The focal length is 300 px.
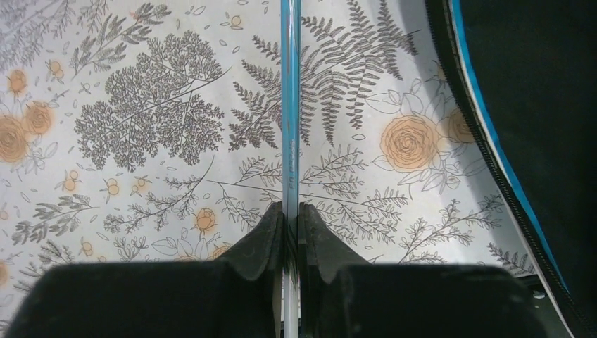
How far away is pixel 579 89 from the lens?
175 mm

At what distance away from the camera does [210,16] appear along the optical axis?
23.5 cm

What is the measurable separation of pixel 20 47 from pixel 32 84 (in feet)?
0.111

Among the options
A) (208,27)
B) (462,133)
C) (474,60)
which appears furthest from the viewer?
(208,27)

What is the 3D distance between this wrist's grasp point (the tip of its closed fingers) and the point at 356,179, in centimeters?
9.1

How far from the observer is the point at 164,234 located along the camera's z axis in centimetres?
26.5

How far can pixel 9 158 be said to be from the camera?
11.41 inches

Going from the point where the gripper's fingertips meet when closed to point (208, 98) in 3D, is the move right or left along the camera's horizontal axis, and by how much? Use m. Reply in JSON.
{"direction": "left", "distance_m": 0.072}

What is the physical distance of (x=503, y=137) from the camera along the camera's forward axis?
18.2 centimetres

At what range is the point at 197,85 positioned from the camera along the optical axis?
0.243 meters

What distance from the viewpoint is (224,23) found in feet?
0.764

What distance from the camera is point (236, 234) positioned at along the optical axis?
0.825ft

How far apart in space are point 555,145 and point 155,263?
22.4cm

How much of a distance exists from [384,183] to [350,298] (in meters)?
0.192

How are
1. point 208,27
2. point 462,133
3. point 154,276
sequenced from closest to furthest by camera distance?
point 154,276 < point 462,133 < point 208,27

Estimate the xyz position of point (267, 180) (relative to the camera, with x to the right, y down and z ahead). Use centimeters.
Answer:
(-2.6, 0.7, 24.1)

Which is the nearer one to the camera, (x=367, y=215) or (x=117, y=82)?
(x=367, y=215)

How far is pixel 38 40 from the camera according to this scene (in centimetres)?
26.8

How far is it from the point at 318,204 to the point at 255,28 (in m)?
0.143

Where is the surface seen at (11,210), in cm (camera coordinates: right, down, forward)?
(-28.6, 3.8, 29.7)

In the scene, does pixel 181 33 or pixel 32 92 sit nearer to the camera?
pixel 181 33

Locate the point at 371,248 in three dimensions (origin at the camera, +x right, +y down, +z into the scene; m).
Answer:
(0.054, 0.058, 0.231)

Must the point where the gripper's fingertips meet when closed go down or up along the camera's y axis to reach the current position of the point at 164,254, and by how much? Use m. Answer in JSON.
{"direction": "down", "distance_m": 0.054}

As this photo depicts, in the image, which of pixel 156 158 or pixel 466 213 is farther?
pixel 156 158

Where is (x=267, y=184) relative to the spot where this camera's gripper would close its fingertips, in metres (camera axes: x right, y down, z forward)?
(-0.024, -0.009, 0.092)
